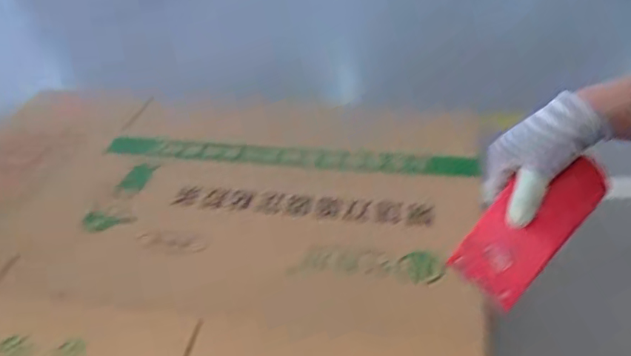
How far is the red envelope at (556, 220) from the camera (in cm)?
52.7
